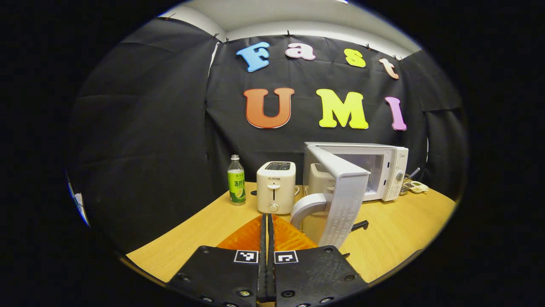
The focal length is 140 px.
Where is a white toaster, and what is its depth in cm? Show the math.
Location: (277, 193)
Edges: (257, 188), (295, 187)
Apparent size = sqrt((295 - 257)^2 + (188 - 187)^2) = 38 px
True size ≈ 11.6 cm
Distance from the camera = focal length * true size / apparent size = 140 * 11.6 / 38 = 42.7 cm
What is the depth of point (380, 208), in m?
0.352
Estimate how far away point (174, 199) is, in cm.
56.7
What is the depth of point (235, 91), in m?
0.756
